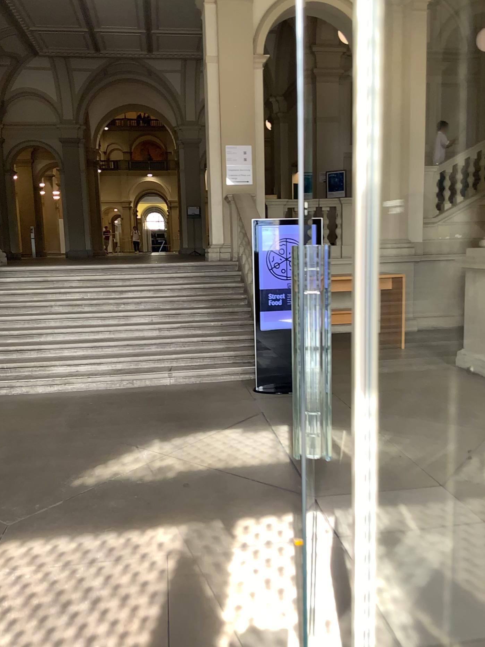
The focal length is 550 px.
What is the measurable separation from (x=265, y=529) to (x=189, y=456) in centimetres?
120

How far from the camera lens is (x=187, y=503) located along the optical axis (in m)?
3.36

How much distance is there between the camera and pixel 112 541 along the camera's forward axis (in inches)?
115

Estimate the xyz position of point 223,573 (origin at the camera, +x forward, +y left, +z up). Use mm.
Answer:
(2615, 89, -1178)

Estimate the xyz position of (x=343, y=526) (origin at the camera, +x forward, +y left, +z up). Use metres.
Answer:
(3.05, -0.55, -1.12)

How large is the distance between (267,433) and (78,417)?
175cm

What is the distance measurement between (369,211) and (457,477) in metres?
2.57

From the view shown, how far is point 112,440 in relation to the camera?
442cm

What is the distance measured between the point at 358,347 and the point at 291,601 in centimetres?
137

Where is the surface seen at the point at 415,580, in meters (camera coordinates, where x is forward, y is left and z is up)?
(2.53, -0.79, -1.18)

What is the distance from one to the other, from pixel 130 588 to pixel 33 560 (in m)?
0.58

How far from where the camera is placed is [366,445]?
65.1 inches

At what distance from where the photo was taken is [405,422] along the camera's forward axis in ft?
15.4

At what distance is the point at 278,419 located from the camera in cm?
493

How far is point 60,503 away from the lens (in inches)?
134

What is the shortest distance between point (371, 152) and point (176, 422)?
12.0ft

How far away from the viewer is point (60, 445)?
14.2ft

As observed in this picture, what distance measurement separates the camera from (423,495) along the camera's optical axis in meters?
3.36

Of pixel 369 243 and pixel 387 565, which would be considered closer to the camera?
pixel 369 243
